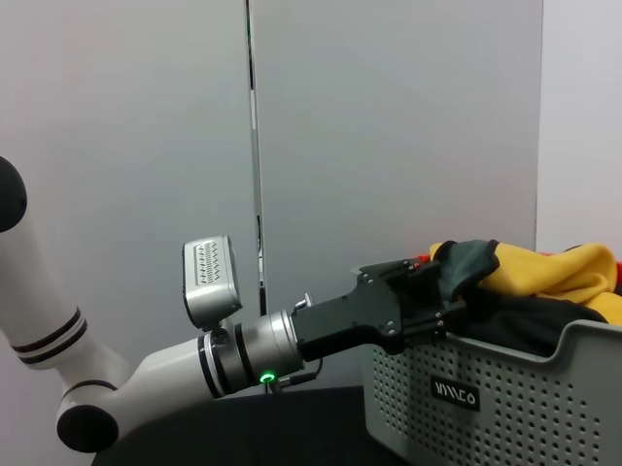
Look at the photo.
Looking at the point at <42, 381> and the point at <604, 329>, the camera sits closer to the point at <604, 329>.
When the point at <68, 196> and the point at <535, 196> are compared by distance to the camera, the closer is the point at <68, 196>.
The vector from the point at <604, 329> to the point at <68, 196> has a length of 56.2 centimetres.
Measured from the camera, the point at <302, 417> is 69.8 centimetres away.
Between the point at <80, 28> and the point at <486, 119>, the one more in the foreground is the point at <80, 28>.
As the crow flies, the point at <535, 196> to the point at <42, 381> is 67.1 centimetres.
